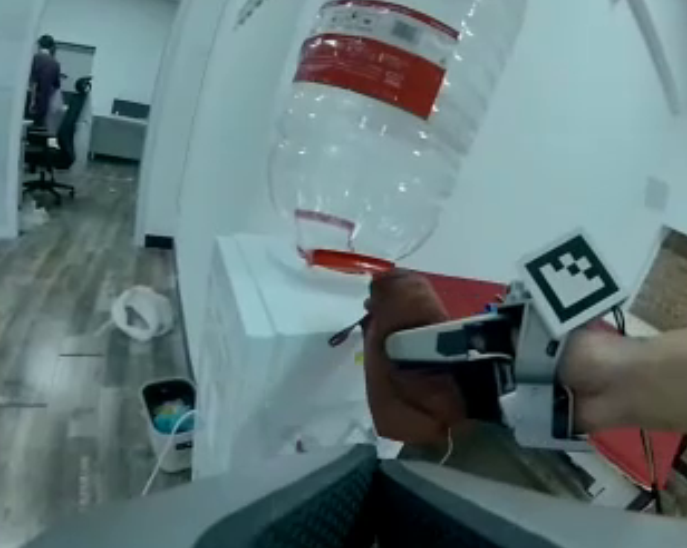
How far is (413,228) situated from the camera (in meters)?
0.386

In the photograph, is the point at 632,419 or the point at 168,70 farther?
the point at 168,70

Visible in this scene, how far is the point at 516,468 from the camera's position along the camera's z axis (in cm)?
129.5

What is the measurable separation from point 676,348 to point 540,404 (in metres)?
0.109

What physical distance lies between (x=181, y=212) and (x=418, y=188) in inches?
76.47

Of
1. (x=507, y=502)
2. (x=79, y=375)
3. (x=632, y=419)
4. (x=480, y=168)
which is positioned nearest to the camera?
(x=507, y=502)

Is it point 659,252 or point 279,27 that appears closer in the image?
point 279,27

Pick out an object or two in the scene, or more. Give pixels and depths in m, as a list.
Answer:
- dispenser (257,346): 0.298 m
- cloth (407,395): 0.281 m

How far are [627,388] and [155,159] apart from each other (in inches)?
99.79

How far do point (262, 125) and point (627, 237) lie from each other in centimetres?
228.2

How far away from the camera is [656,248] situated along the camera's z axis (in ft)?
5.814

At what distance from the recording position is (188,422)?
941 millimetres

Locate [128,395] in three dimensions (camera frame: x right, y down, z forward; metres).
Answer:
(-0.825, 0.447, 1.128)

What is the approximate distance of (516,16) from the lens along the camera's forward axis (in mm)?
310

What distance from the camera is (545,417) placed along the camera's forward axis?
0.212 metres

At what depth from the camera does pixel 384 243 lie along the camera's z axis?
38.1 centimetres

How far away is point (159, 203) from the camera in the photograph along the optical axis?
7.257 feet

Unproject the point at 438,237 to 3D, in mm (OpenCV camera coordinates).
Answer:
(286, -114, 995)
